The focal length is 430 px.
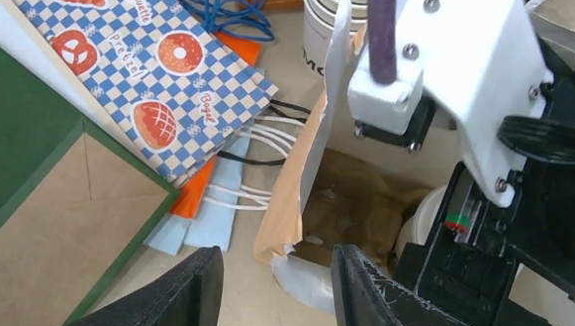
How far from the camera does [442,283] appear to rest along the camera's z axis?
6.58 inches

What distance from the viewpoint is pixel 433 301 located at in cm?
16.6

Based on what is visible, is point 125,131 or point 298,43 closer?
point 125,131

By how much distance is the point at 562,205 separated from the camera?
156 millimetres

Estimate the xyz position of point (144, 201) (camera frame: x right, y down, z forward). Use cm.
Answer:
(-12.8, 3.5, 38.4)

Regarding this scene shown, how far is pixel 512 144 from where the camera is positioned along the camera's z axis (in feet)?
0.494

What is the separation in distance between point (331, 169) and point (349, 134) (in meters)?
0.055

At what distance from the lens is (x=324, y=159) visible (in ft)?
1.329

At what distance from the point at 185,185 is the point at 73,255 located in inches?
4.47

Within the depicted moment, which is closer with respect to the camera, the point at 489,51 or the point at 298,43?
the point at 489,51

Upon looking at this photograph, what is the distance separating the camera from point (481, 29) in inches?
5.29

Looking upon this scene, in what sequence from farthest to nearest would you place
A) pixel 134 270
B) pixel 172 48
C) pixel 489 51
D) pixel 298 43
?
pixel 298 43 > pixel 172 48 > pixel 134 270 > pixel 489 51

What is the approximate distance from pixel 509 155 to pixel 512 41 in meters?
0.043

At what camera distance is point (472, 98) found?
13.2cm

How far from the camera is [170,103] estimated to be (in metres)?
0.426

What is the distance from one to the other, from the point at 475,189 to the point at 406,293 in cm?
8.4

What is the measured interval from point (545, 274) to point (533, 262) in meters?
0.011

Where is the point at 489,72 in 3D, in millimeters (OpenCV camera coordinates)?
(64, -29, 134)

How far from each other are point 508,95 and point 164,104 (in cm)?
34.3

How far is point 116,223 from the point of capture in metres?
0.379

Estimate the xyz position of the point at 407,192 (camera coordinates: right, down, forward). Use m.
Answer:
(0.114, 0.028, 0.401)

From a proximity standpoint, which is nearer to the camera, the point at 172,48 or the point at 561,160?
the point at 561,160

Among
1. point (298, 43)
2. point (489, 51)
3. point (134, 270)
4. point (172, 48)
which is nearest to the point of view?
point (489, 51)
